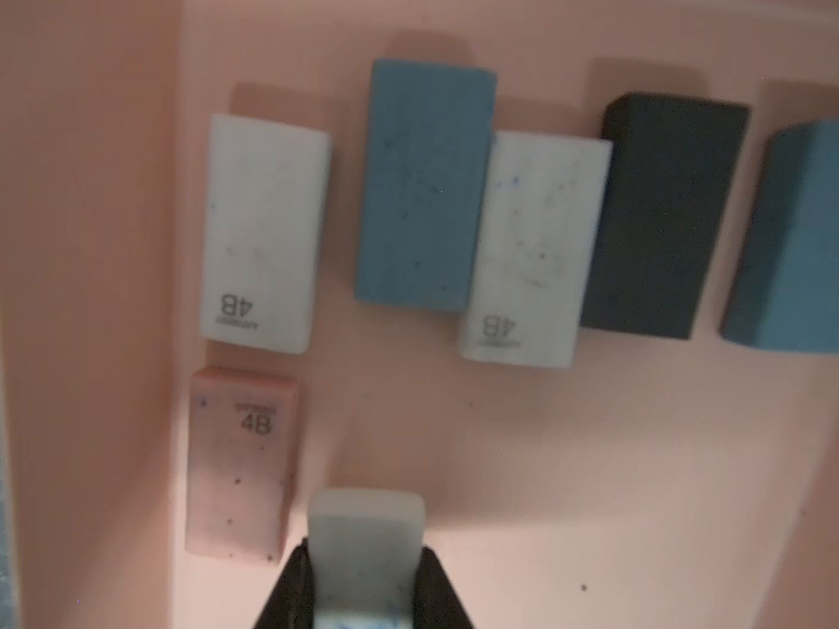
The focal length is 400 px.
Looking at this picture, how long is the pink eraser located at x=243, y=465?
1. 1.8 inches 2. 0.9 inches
1
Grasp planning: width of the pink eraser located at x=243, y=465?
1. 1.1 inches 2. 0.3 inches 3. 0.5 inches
1
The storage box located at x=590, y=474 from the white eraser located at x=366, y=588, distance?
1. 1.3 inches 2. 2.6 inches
2
